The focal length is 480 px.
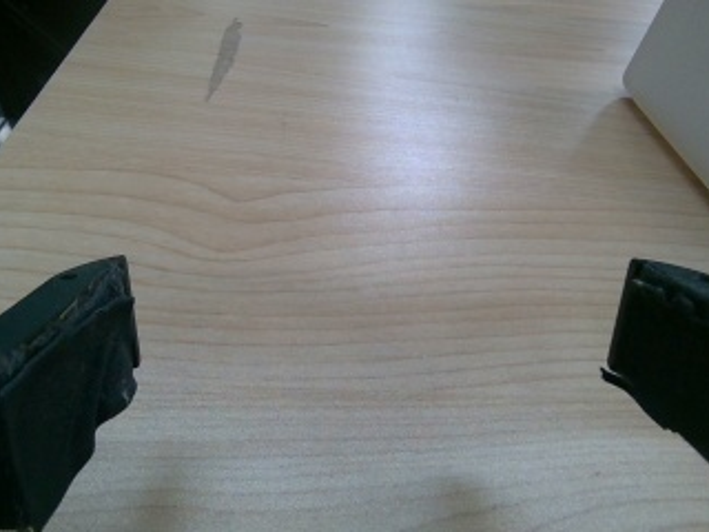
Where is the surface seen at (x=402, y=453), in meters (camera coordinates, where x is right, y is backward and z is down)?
(0.012, -0.119, 0.046)

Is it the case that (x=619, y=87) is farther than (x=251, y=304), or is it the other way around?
(x=619, y=87)

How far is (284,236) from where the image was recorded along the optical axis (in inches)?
6.38

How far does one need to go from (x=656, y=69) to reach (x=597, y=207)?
91 millimetres

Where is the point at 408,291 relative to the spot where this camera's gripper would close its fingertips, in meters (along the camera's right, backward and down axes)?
(0.015, -0.041, 0.001)

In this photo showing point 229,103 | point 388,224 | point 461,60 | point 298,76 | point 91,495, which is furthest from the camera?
point 461,60

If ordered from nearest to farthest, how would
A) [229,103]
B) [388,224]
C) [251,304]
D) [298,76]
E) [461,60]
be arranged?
[251,304] → [388,224] → [229,103] → [298,76] → [461,60]

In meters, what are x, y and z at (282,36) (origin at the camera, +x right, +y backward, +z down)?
(-0.040, -0.265, -0.128)

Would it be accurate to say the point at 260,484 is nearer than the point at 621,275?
Yes

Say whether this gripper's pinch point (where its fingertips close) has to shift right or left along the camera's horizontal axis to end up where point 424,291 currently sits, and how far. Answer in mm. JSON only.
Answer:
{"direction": "right", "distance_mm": 20}

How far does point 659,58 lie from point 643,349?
208 mm

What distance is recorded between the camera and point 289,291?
0.483 ft

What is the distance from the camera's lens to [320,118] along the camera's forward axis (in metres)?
0.214

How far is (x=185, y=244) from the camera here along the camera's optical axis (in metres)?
0.153

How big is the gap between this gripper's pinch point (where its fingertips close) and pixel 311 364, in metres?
0.030

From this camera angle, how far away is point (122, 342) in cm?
8.0

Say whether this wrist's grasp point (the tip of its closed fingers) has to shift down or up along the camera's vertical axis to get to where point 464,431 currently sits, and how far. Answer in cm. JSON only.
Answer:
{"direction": "down", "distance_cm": 3.5}

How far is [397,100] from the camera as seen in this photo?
0.235 metres

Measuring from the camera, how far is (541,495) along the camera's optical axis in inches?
4.65

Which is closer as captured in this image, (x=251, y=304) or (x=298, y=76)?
(x=251, y=304)

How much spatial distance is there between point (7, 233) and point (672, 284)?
17.4 cm

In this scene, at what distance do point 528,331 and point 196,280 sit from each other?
103 millimetres

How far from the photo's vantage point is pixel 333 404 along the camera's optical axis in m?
0.125

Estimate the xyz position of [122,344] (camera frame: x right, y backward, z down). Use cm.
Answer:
(-4.0, -8.0, 1.3)

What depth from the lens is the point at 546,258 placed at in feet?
0.573

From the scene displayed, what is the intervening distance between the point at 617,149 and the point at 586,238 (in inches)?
2.95

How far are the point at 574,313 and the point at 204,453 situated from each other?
120 mm
